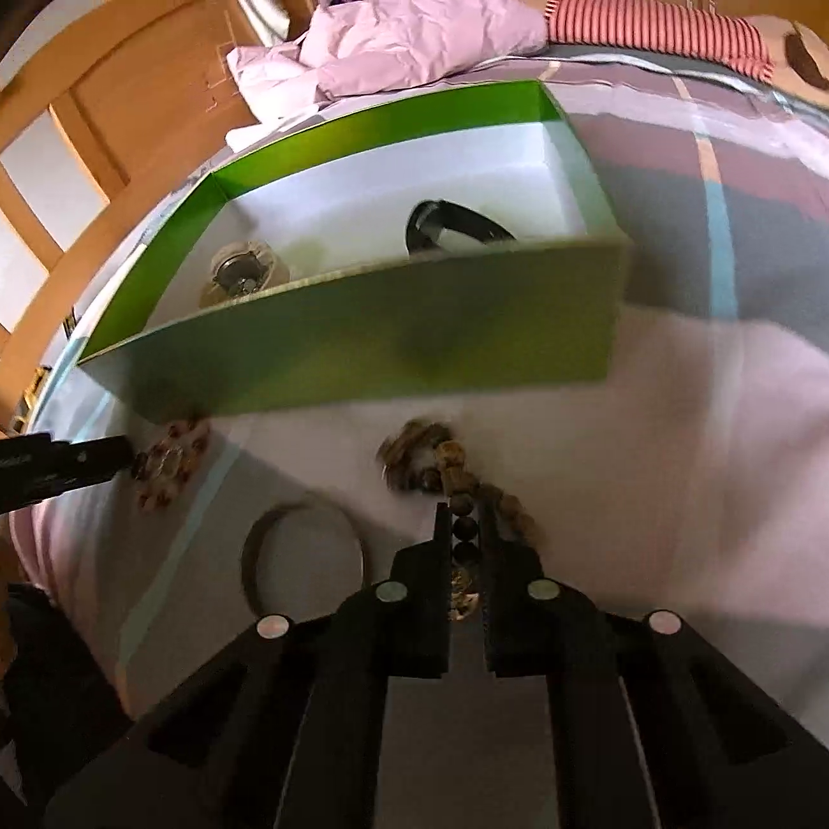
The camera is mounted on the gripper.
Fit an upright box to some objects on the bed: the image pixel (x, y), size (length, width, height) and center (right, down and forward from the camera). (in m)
1. green box: [536, 310]; [0.304, 0.212, 0.069]; [-0.066, -0.108, 0.207] m

